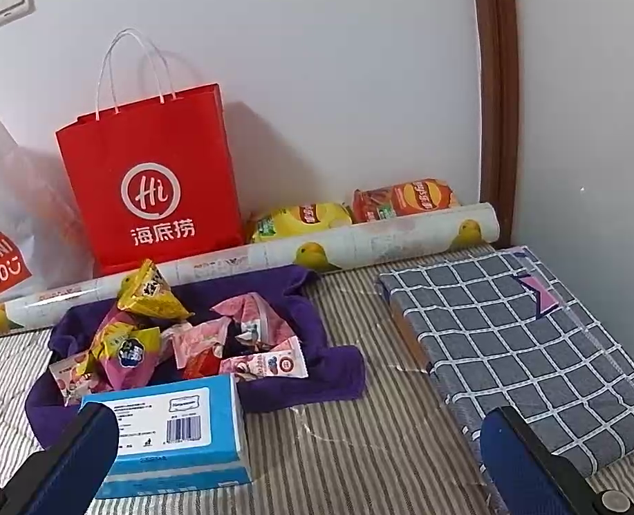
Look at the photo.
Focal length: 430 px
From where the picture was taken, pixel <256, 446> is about 37.0 cm away.
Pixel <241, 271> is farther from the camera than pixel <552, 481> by 50.2 cm.
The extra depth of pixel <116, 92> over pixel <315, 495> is 27.4 cm.
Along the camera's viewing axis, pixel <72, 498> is 7.3 cm out.
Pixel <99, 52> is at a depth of 55.7 cm.
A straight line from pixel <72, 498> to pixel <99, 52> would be 68.0 cm long.
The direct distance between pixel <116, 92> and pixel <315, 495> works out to 62.9 cm.
